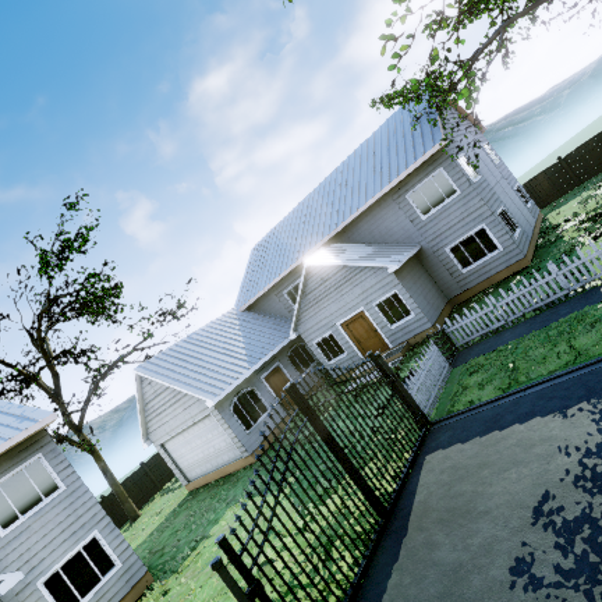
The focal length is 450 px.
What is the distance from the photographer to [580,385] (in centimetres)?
913

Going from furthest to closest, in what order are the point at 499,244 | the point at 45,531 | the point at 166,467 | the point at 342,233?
the point at 166,467, the point at 342,233, the point at 499,244, the point at 45,531

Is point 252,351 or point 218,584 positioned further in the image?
point 252,351

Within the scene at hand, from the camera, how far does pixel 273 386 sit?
73.7 feet

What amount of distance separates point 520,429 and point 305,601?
5.37 meters

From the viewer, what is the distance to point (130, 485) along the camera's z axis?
1123 inches

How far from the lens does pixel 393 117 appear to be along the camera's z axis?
23.4 meters

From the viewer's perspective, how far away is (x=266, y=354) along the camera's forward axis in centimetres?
2306

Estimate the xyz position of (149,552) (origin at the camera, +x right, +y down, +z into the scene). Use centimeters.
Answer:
(-610, 1013, 1802)

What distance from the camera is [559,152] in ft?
208

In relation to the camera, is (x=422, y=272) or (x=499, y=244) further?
(x=422, y=272)

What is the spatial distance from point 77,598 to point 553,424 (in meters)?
13.7

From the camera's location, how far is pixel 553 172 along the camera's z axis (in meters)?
28.1

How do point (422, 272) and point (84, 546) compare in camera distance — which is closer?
point (84, 546)

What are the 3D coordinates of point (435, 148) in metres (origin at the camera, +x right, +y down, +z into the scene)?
(5.52, -6.27, 18.27)

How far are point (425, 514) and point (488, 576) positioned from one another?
7.41ft

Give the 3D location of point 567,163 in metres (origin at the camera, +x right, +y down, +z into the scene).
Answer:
(16.50, -8.51, 27.60)

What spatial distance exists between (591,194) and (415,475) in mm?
20009

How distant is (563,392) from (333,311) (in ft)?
39.9

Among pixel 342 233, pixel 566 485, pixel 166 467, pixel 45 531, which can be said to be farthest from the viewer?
pixel 166 467

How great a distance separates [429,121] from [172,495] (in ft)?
77.2

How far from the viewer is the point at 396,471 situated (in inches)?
400

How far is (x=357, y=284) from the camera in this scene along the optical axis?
1964cm
